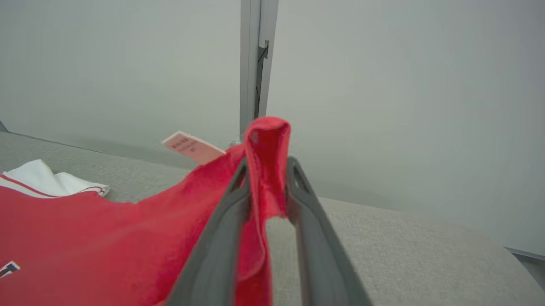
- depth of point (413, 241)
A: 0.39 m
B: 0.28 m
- B
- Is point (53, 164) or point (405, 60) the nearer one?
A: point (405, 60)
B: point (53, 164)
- B
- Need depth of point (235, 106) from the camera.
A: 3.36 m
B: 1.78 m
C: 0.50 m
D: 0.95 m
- C
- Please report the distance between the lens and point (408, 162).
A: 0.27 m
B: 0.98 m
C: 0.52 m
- C
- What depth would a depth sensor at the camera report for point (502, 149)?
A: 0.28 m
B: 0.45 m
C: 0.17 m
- B
